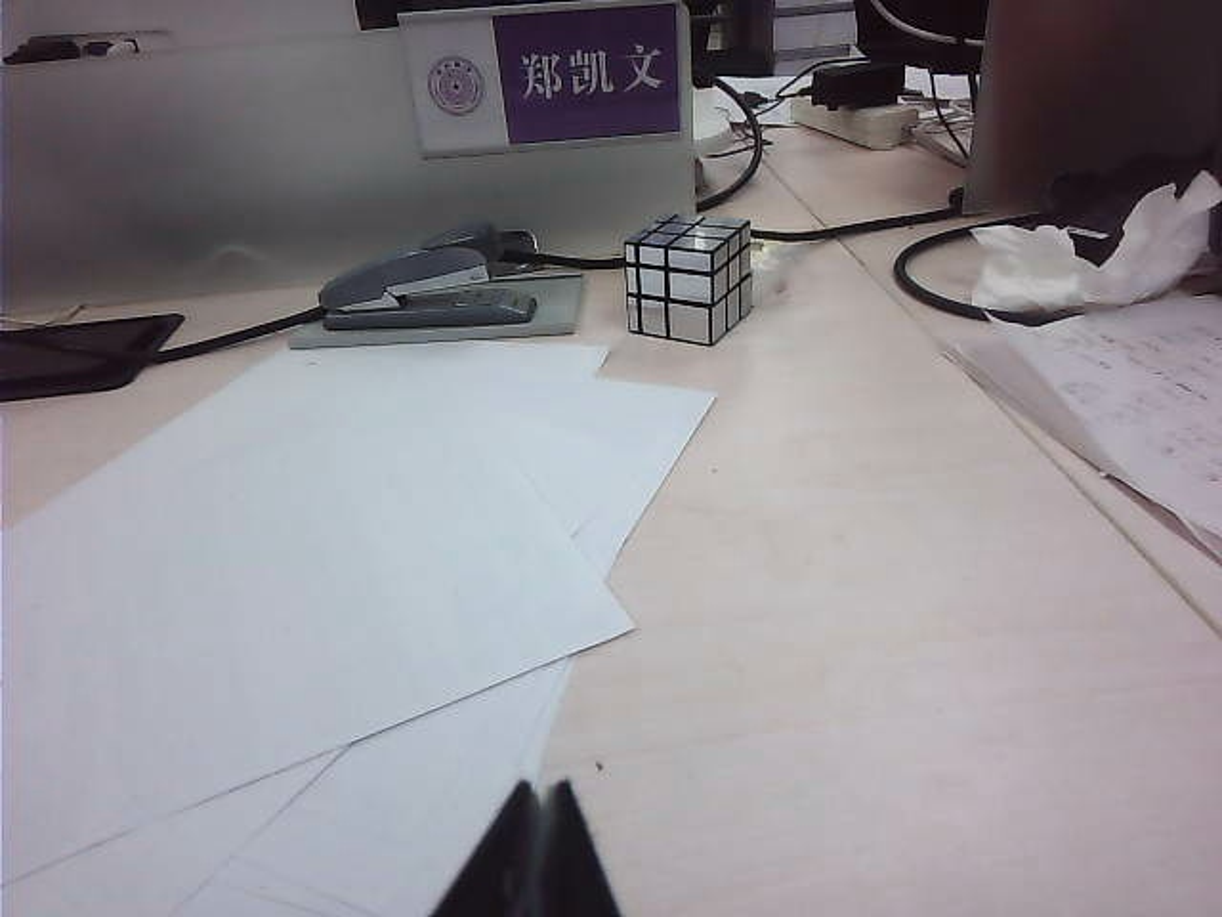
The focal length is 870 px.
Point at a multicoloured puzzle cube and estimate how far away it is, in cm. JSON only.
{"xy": [684, 262], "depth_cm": 48.4}
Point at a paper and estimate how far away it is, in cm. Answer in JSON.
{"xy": [319, 505], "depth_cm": 39.5}
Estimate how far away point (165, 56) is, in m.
0.563
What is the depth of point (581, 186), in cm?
61.5
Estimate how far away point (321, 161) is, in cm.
59.8
